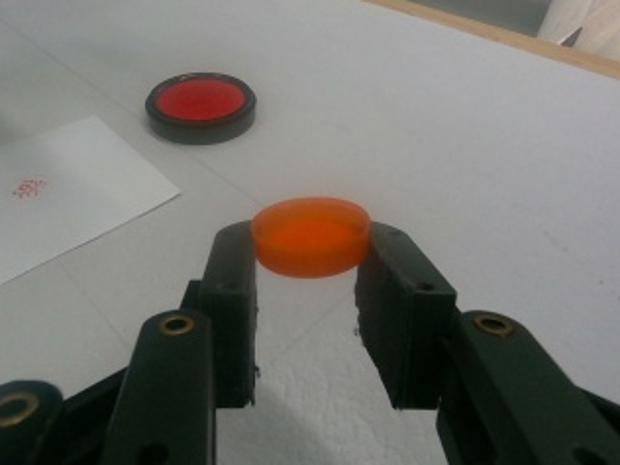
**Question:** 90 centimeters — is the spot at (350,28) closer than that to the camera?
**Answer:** yes

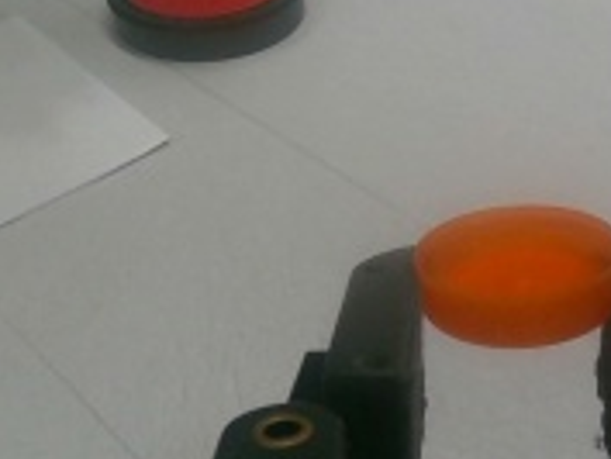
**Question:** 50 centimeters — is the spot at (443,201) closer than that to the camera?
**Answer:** yes

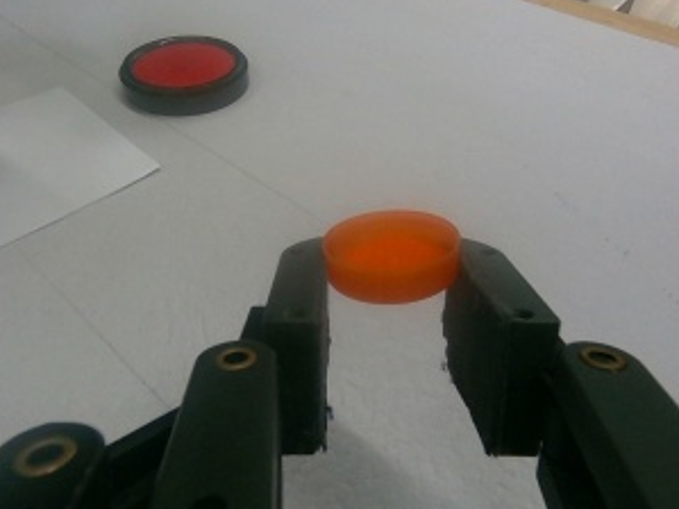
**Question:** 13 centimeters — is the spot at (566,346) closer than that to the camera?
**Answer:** yes

